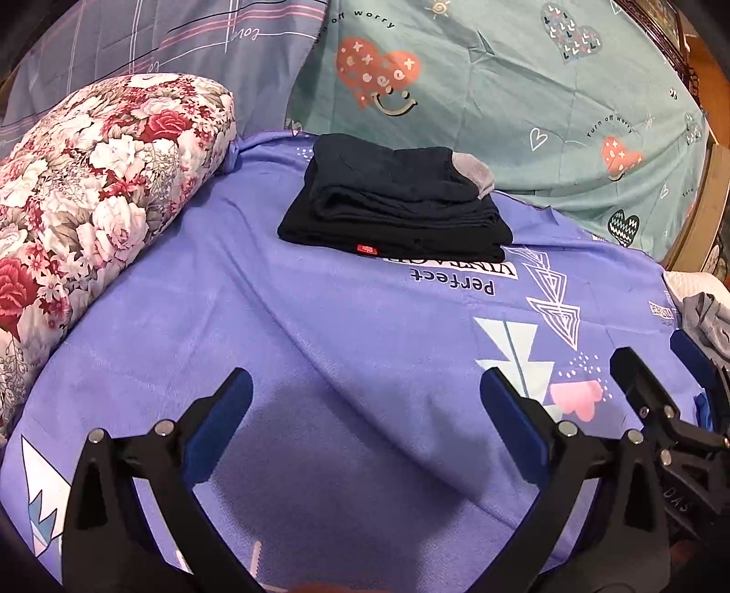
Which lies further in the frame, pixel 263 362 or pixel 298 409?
pixel 263 362

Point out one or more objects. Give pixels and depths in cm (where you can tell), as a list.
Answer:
- small red tag (365, 249): 28.5 cm
- grey cuff (475, 171): 30.9 cm
- floral quilt (91, 183)
- purple sheet (320, 347): 21.0 cm
- black pants (393, 201): 27.6 cm

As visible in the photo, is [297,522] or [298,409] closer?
[297,522]

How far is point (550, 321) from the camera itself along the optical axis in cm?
28.3

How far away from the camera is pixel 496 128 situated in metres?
0.42

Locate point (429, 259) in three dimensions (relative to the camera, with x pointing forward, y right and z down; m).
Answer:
(0.308, 0.072, -0.035)

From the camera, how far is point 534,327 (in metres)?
0.27

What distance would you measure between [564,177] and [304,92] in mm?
552

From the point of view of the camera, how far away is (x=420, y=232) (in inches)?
11.37

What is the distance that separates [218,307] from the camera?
0.22 metres

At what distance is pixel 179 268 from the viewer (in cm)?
24.5

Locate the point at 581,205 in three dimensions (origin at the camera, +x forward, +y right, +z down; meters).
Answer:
(0.479, 0.497, -0.195)

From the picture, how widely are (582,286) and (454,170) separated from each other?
0.880 feet

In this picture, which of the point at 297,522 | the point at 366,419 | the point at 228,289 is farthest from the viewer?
the point at 228,289

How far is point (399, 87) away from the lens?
39.2 cm

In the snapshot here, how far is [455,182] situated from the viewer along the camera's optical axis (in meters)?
0.30

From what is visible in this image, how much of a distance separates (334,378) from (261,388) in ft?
0.17

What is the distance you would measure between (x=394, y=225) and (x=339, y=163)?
0.09 m
